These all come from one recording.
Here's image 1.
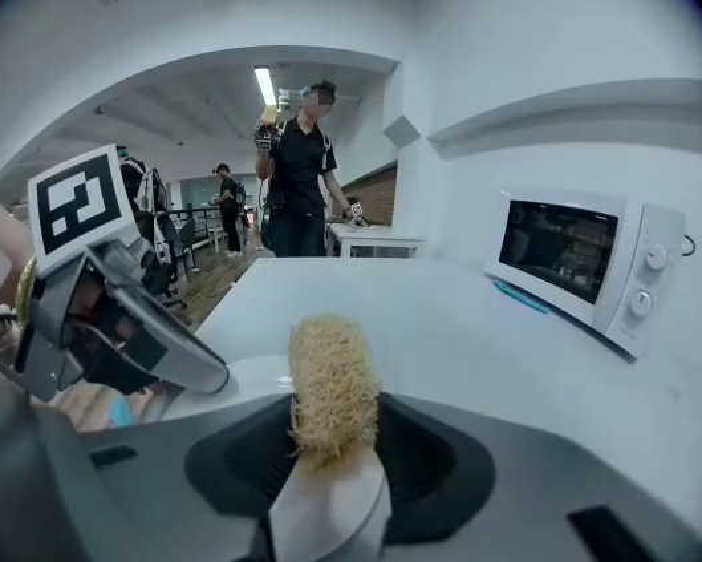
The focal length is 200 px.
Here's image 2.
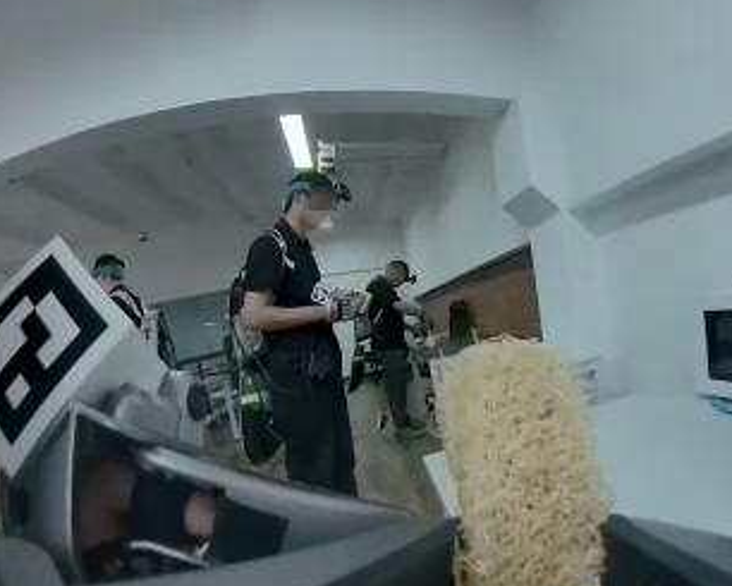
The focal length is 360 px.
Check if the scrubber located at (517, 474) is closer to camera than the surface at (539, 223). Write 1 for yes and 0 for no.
1
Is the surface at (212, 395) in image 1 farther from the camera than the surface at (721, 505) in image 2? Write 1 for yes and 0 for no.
0
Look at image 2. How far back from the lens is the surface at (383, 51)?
172.2 cm
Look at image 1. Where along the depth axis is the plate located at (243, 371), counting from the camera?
14.5 cm
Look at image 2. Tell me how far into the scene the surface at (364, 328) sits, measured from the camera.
318.7 cm
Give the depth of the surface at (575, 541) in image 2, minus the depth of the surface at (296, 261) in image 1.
-45.7 cm
